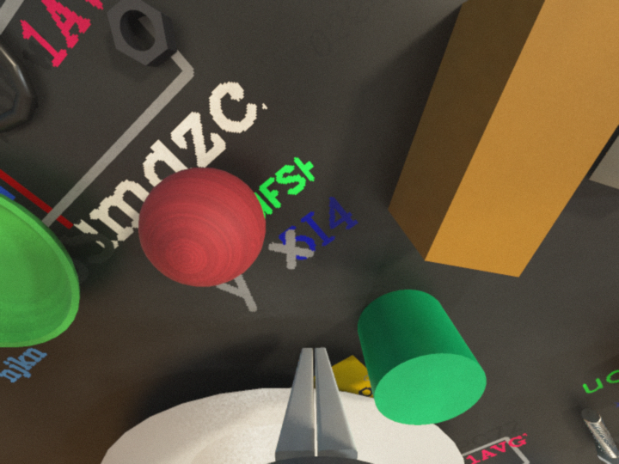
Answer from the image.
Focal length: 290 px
Operator: Give the along-axis distance from the fingertip plane to the bolt.
[A] 0.01 metres
[B] 0.02 metres
Robot: [B]
Operator: do i go right to grab the bolt?
[A] Yes
[B] No
Robot: [A]
Operator: How far must the arm move sideways so the gripper is aligned with the nut?
[A] 0.06 metres to the left
[B] 0.06 metres to the right
Robot: [A]
Operator: Looking at this frame, should the TCP go left to align with the ball?
[A] No
[B] Yes
Robot: [B]
Operator: Sideways distance, fingertips to the cylinder?
[A] 0.04 metres to the left
[B] 0.04 metres to the right
Robot: [B]
Operator: Distance of the block near <509, 130> from the gripper fingertips?
[A] 0.17 metres
[B] 0.04 metres
[C] 0.07 metres
[D] 0.11 metres
Robot: [D]
Operator: Are the gripper and the surface at <353, 199> aligned to within 0.047 metres?
[A] Yes
[B] No
Robot: [B]
Operator: gripper to the surface at <49, 146>: go left or go right?
[A] right
[B] left
Robot: [B]
